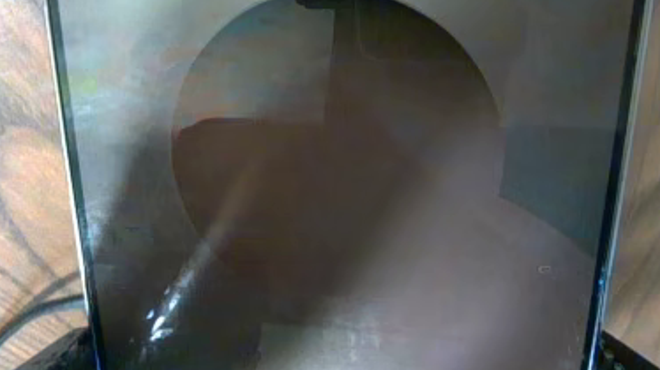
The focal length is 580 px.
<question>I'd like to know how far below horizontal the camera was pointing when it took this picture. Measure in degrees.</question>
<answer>39 degrees.</answer>
